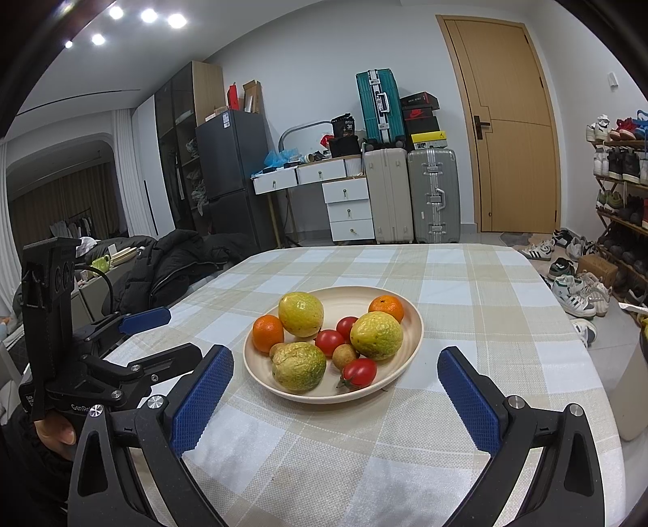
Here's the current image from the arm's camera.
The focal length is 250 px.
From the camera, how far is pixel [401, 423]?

0.5 feet

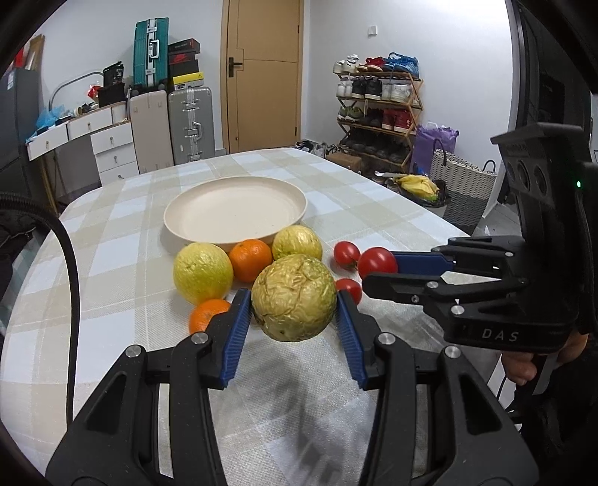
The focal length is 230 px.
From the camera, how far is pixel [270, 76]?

7.6 feet

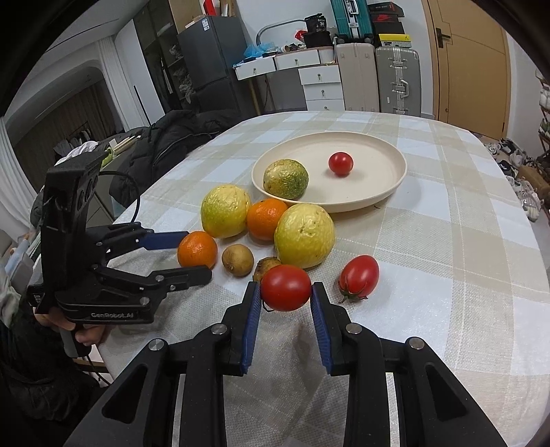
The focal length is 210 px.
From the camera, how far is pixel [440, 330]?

0.3 feet

